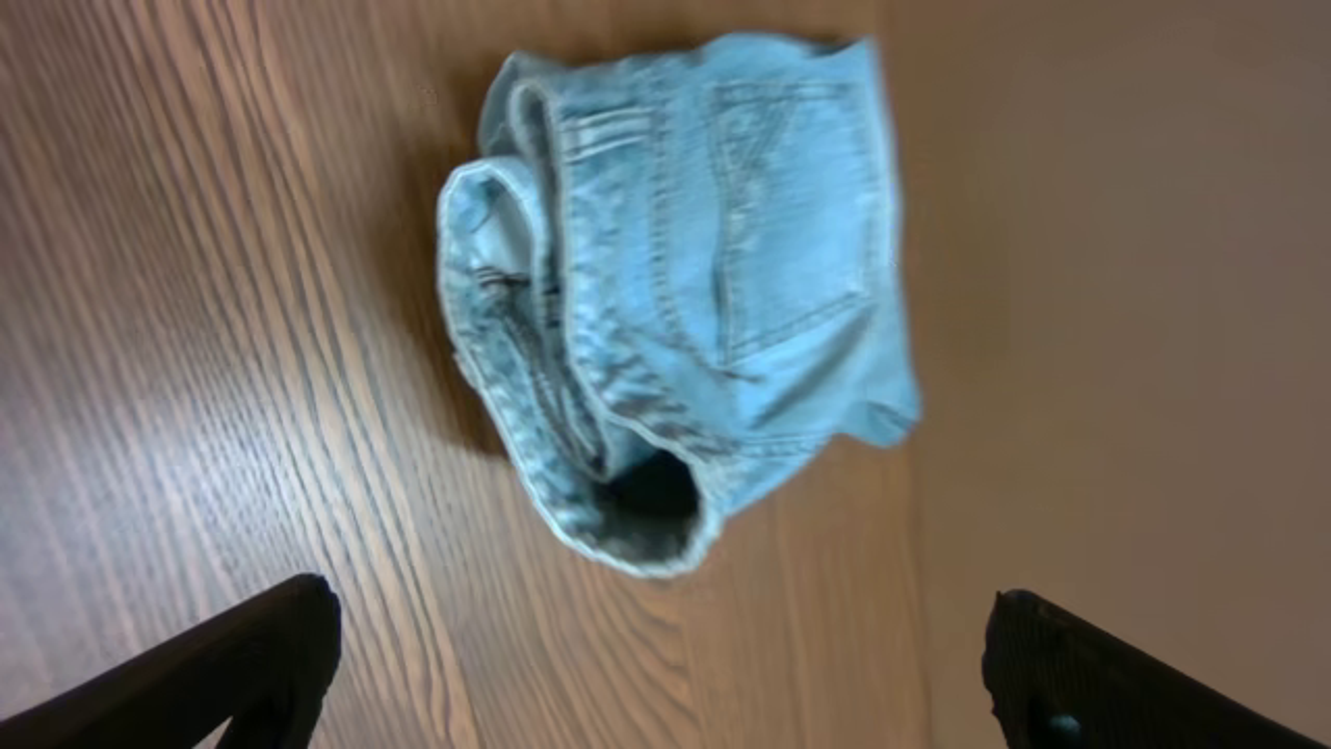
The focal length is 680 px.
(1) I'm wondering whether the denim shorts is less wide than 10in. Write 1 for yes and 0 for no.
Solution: 1
